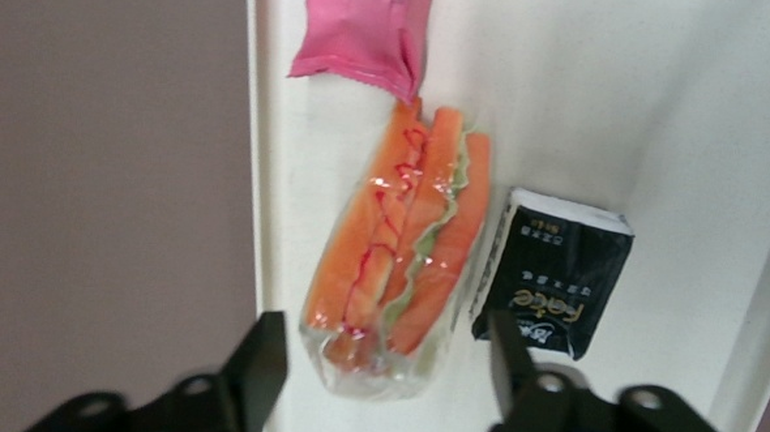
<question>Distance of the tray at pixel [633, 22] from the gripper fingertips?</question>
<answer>approx. 15.6 centimetres</answer>
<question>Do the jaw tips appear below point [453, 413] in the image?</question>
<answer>no</answer>
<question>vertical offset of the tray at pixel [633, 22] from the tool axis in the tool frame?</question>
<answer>up by 10.1 centimetres</answer>
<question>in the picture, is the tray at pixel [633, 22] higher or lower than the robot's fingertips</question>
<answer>higher</answer>
